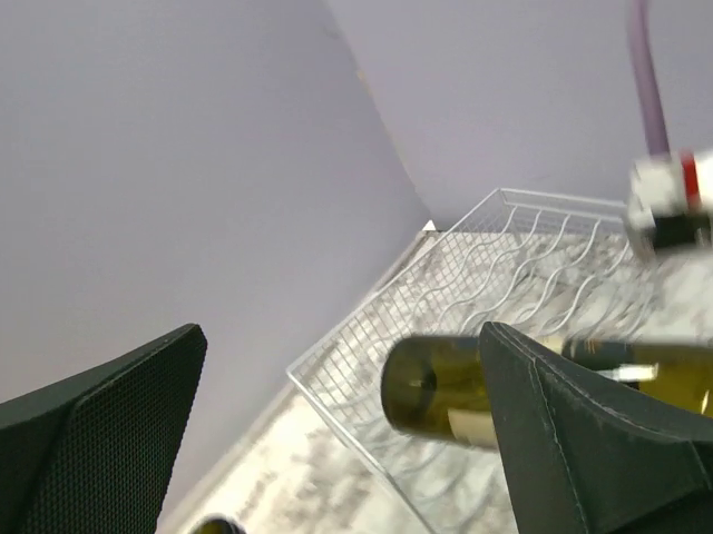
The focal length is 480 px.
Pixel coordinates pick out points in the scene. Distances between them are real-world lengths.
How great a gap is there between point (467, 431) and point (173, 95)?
0.562 m

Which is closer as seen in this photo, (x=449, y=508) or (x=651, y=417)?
(x=651, y=417)

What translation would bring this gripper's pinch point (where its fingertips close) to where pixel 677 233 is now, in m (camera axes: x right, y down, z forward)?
(0.133, -0.034, 0.041)

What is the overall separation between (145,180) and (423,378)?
18.62 inches

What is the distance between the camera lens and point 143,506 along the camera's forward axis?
107 millimetres

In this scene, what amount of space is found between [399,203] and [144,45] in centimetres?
50.1

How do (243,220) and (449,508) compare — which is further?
(243,220)

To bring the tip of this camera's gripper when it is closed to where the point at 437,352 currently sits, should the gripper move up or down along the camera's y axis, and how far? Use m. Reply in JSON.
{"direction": "down", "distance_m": 0.036}

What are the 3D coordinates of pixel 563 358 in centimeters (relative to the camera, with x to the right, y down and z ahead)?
(4.8, 2.1, 11.0)

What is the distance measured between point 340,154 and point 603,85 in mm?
409

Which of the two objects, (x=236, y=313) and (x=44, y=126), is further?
(x=236, y=313)

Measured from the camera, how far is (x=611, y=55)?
58.4cm

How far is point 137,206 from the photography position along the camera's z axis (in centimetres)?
61.3

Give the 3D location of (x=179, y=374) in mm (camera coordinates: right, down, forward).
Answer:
(-47, 29, 128)

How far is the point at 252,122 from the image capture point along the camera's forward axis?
0.712 meters

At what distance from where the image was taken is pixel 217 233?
689 mm

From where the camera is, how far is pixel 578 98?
0.643 meters

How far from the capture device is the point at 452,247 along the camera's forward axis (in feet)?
2.835

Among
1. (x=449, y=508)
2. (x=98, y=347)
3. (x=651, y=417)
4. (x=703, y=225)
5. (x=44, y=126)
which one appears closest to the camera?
(x=651, y=417)

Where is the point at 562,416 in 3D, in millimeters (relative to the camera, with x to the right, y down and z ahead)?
(40, 29, 92)

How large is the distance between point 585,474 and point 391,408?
0.252m

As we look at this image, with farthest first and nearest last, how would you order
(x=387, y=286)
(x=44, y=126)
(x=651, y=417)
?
(x=387, y=286)
(x=44, y=126)
(x=651, y=417)

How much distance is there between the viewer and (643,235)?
0.647 ft

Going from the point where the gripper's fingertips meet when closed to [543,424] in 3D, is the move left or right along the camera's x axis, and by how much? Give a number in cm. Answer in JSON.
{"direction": "right", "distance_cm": 4.4}

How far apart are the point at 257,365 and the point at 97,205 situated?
321mm

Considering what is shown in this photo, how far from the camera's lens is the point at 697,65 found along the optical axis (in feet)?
1.754

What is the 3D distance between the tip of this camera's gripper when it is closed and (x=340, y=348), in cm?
64.7
